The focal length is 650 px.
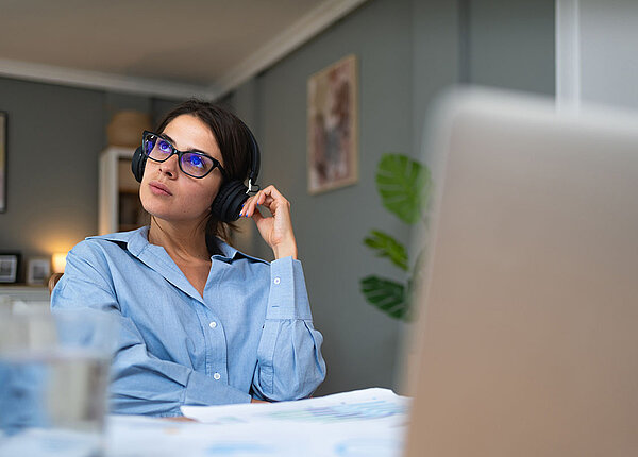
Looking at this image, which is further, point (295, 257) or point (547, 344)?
point (295, 257)

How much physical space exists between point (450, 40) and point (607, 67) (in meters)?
0.91

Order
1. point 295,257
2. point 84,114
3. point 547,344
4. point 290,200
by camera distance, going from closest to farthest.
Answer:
point 547,344
point 295,257
point 290,200
point 84,114

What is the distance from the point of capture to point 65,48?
16.0ft

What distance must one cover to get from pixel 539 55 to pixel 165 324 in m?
2.13

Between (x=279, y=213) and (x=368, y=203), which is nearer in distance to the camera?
(x=279, y=213)

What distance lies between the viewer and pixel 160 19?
434 cm

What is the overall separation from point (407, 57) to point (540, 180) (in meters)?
3.28

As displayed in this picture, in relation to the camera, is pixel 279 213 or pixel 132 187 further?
pixel 132 187

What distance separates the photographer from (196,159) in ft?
4.70

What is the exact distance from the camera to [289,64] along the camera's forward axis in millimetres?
4719

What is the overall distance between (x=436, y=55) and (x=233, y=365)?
2355 millimetres

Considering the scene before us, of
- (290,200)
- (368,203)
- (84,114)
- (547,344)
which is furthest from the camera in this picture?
(84,114)

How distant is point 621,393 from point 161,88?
18.6ft

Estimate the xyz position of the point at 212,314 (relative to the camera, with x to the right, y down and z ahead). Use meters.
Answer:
(-0.21, 0.17, 1.30)

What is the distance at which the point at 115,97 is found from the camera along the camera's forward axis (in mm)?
5590

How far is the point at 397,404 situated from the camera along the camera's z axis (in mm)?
772

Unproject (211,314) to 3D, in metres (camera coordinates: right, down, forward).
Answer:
(-0.22, 0.17, 1.30)

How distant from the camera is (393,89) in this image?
3.60 metres

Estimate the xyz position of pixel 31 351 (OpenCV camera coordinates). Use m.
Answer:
(-0.20, 0.08, 0.45)

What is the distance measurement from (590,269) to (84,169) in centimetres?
561

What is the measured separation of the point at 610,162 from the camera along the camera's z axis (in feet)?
1.30

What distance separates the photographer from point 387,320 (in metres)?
3.49
